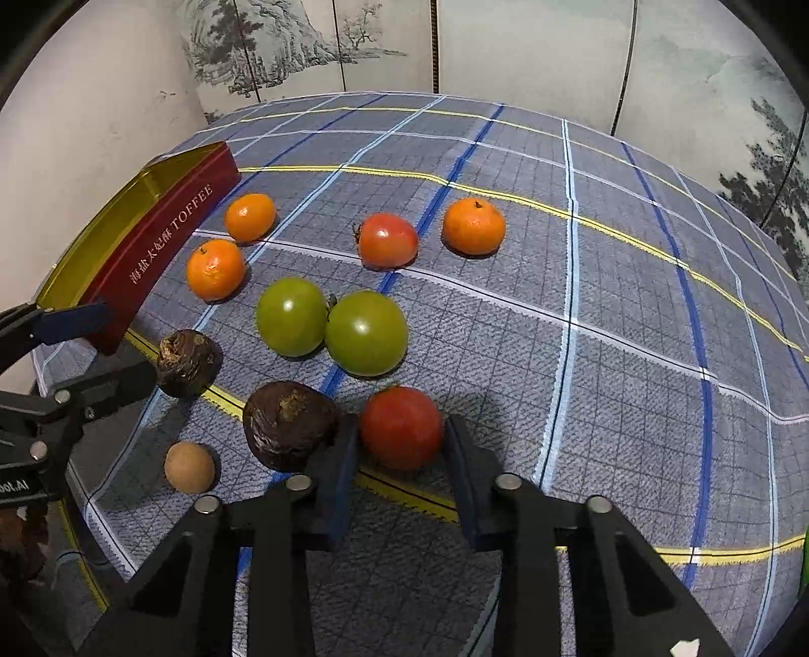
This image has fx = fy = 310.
Jaw opening for the red tomato @ <400, 420>?
A: 5.0 cm
B: 3.0 cm
Answer: B
Estimate the distance from the camera to the red tomato @ <400, 420>.
A: 10.3 cm
B: 5.2 cm
Answer: A
